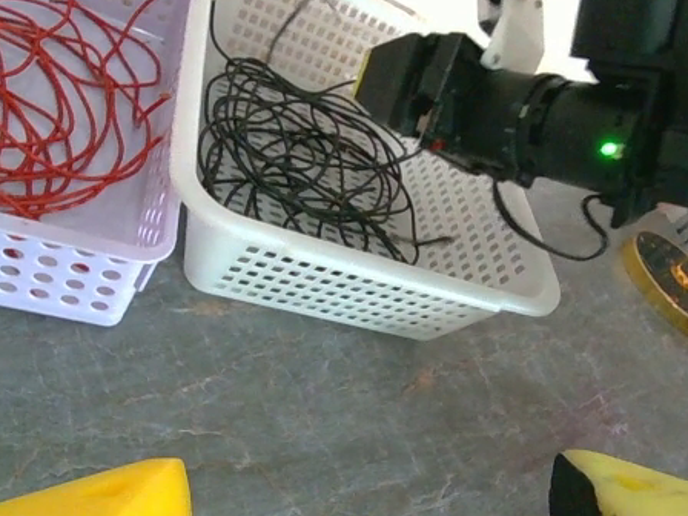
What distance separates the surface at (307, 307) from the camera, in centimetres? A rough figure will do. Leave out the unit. 40
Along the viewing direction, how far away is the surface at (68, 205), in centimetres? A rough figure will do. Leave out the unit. 37
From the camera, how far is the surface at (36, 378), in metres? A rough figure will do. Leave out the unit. 0.31
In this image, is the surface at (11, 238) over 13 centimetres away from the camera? Yes
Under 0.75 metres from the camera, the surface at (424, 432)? Yes
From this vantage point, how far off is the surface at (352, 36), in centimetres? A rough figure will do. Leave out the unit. 58
